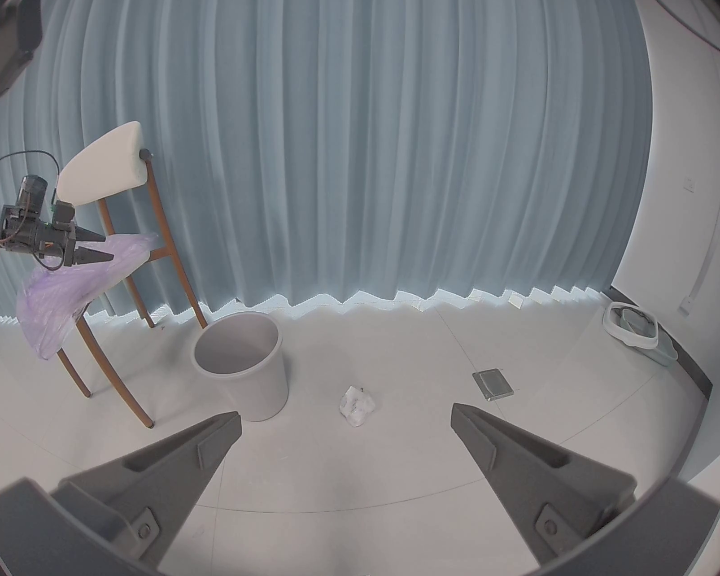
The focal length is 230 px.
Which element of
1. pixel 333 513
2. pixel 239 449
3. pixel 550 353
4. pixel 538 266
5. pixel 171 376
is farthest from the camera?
pixel 538 266

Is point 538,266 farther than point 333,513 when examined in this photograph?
Yes

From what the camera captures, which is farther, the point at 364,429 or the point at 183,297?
the point at 183,297

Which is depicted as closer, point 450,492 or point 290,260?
point 450,492

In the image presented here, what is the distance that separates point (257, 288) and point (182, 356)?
39.8 cm

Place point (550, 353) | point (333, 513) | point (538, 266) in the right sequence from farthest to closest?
point (538, 266) > point (550, 353) > point (333, 513)

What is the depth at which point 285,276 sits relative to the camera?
895 mm

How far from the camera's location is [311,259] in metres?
0.894

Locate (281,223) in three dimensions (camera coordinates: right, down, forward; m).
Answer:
(-0.270, -0.224, 0.771)

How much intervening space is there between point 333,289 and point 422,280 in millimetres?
384

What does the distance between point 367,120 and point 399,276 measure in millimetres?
611

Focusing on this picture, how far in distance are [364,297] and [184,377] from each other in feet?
2.579

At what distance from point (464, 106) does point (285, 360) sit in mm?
1025

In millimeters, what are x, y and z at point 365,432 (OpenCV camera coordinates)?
(16, 361, 527)

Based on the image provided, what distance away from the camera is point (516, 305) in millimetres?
1038

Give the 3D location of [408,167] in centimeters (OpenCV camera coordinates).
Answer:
(15.9, -39.4, 71.5)

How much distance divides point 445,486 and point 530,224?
3.220ft

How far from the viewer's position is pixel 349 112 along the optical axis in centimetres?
60.1

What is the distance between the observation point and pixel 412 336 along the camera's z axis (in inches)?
33.25

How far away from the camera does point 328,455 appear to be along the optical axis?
1.540 feet

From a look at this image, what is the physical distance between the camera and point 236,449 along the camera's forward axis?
454 mm

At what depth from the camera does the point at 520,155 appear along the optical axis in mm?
704

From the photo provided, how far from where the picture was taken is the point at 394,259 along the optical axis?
92.9cm
